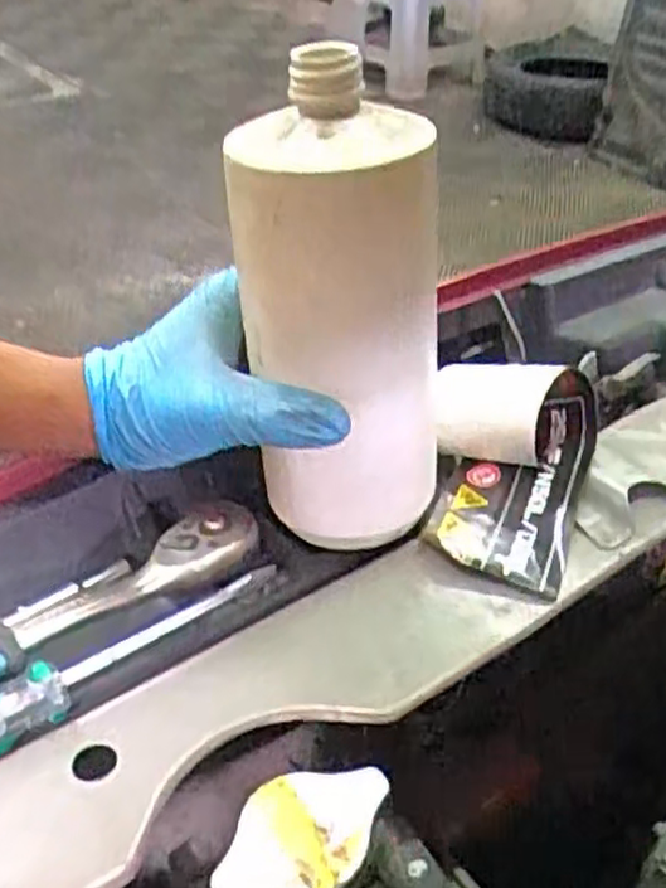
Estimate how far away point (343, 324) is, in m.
0.354
